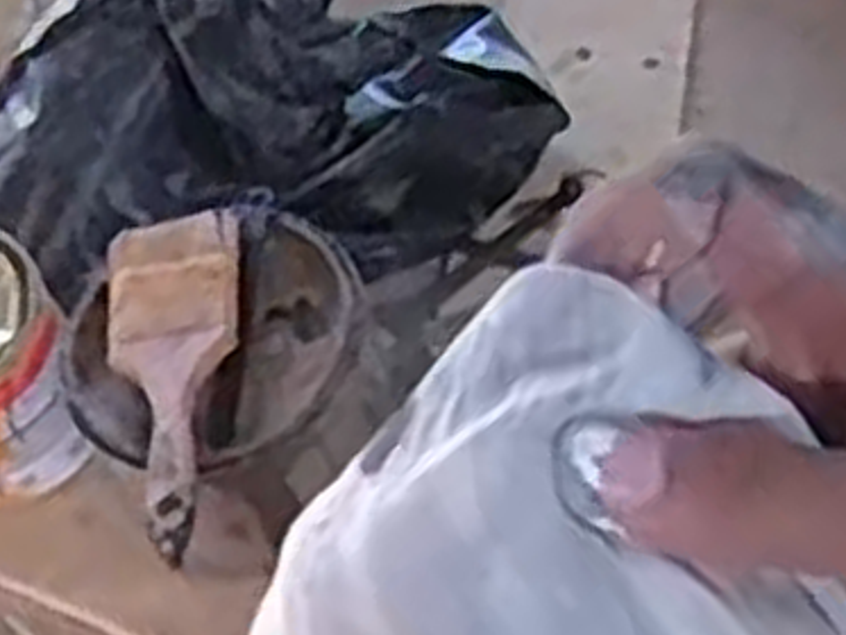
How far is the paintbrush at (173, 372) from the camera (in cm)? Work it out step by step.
Opposite edges: (173, 220), (173, 565)
Actual span across the line of sight ~ 16.7 cm
Apparent span = 565 - 220 = 345 px
Focal length ~ 1680 px
Distance = focal length * actual span / apparent span = 1680 * 16.7 / 345 = 81.3 cm
